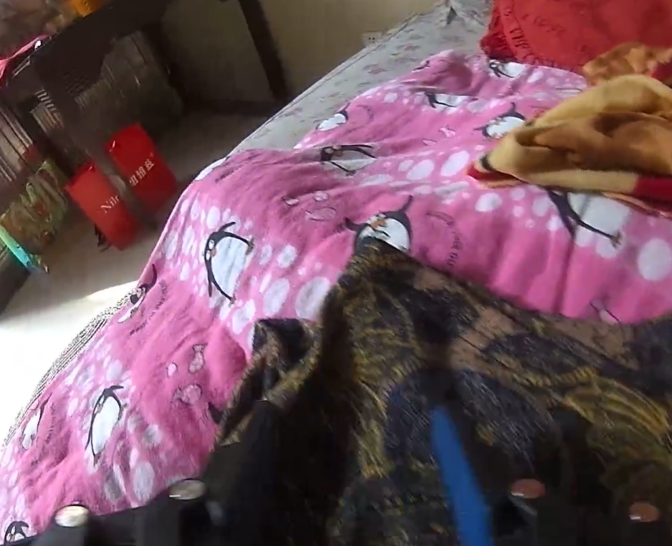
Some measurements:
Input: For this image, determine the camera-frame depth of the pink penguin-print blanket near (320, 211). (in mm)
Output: 246 mm.
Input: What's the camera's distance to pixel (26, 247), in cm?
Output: 142.8 cm.
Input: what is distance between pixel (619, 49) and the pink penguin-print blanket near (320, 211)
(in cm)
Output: 36.7 cm.
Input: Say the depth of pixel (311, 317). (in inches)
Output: 8.1 in.
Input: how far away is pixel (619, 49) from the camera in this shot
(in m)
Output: 0.297 m.
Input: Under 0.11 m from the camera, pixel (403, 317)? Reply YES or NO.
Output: NO.
